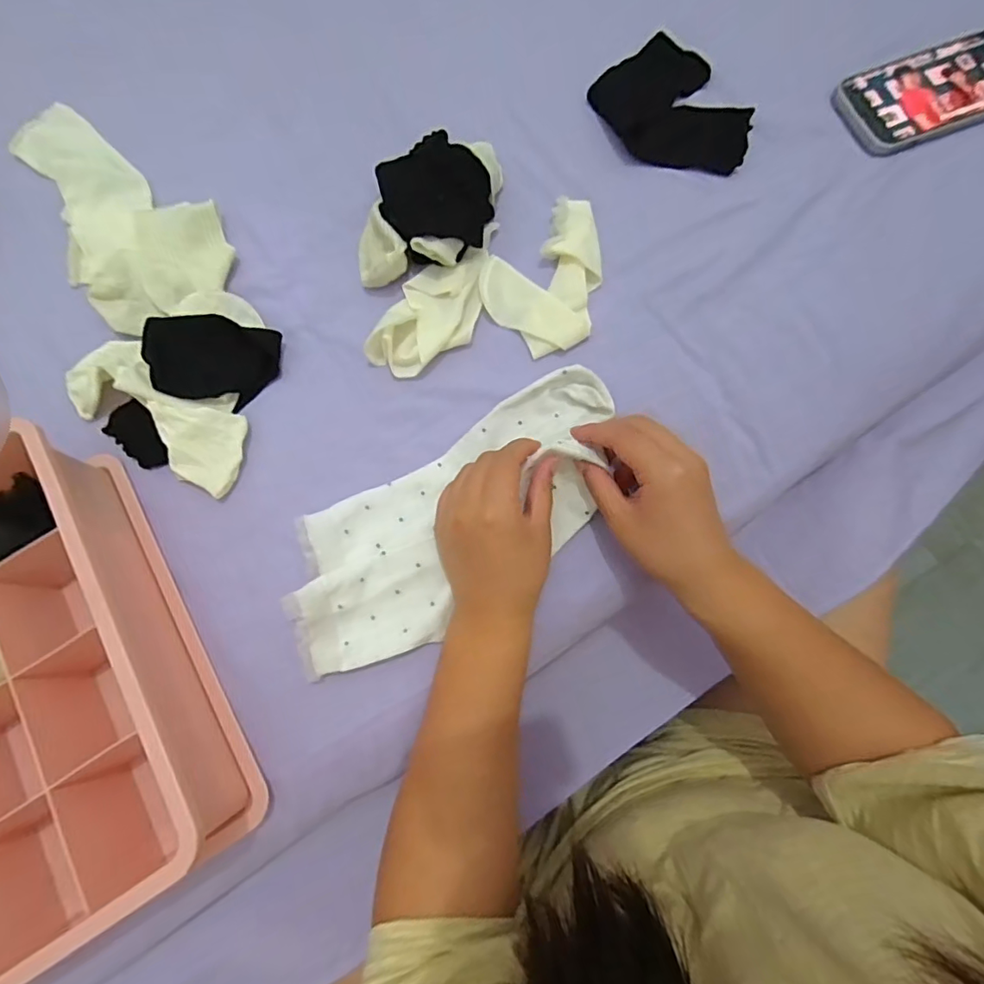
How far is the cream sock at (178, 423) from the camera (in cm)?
38.8
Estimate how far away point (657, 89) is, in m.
0.436
